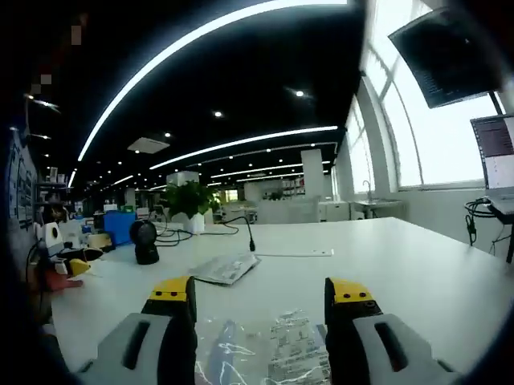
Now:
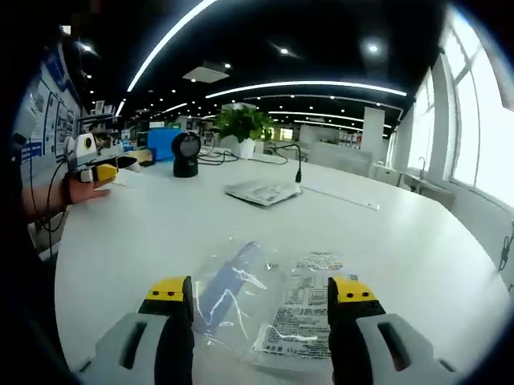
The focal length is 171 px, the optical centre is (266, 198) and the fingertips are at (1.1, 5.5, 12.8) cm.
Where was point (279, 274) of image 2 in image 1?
[259, 341]
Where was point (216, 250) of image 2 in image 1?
[202, 333]
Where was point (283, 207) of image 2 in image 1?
[246, 280]
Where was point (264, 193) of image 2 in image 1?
[226, 272]
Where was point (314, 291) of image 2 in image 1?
[291, 346]
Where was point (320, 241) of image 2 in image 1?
[286, 302]
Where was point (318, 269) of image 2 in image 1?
[289, 328]
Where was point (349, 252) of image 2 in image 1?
[313, 305]
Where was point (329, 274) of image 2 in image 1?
[300, 329]
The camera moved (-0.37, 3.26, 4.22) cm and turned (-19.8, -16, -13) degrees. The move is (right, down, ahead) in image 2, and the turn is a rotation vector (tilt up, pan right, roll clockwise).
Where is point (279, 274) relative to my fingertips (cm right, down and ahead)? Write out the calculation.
Same point in image 1: (259, 341)
Lens distortion: too large to triangulate
Depth ≈ 16.2 cm
Right of the camera ≈ 1.2 cm
Down from the camera ≈ 7.9 cm
Offset = (right, down, depth) − fingertips = (1.2, 7.9, 16.2) − (1.1, 5.5, 12.8) = (0.1, 2.4, 3.4) cm
Between the fingers? no
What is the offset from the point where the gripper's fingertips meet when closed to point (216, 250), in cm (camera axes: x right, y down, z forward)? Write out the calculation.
Same point in image 1: (202, 333)
Lens distortion: too large to triangulate
Depth ≈ 18.8 cm
Right of the camera ≈ -6.0 cm
Down from the camera ≈ 6.2 cm
Offset = (right, down, depth) − fingertips = (-6.0, 6.2, 18.8) − (1.1, 5.5, 12.8) = (-7.1, 0.7, 6.0) cm
Between the fingers? no
